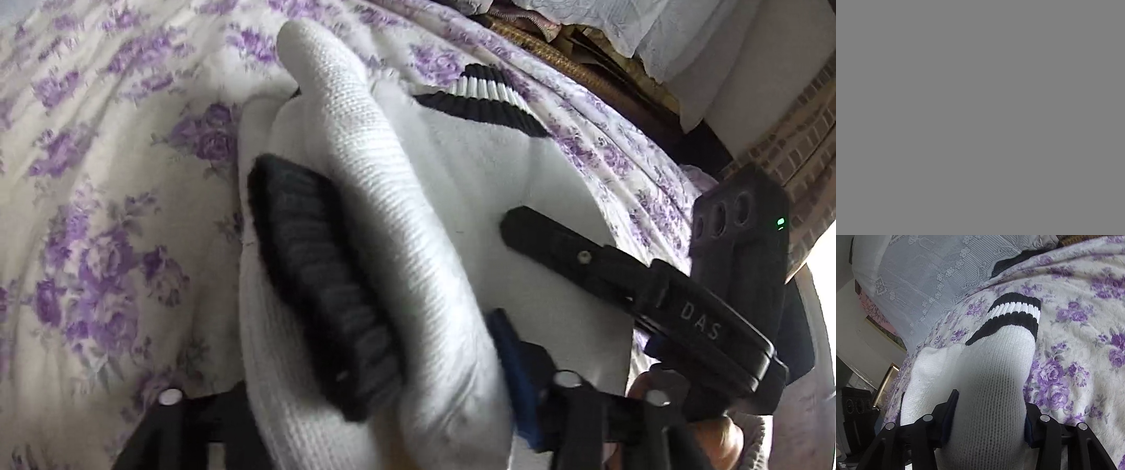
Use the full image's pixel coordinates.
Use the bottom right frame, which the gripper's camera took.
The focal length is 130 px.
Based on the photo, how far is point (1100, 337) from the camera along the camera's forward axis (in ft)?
0.256

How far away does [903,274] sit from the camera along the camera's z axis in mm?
551

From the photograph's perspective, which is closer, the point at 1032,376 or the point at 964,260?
the point at 1032,376

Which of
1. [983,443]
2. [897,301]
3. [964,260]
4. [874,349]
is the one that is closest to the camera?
[983,443]

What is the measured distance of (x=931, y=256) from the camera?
45.6cm

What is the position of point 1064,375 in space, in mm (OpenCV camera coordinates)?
(68, 18, 91)

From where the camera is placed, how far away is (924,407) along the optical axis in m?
0.136

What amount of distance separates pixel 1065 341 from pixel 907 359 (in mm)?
1030

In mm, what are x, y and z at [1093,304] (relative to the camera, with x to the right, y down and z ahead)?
(121, -55, 99)

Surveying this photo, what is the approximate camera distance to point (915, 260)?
47.8cm

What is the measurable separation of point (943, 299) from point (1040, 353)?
0.644 m

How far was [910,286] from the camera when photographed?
1.999 feet

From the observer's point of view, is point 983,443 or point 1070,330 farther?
point 1070,330

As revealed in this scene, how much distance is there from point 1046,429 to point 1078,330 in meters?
0.096

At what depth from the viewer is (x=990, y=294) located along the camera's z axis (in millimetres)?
329

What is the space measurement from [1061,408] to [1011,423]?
41mm

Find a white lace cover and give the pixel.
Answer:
(934, 258)

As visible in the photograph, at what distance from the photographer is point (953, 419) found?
8.2cm
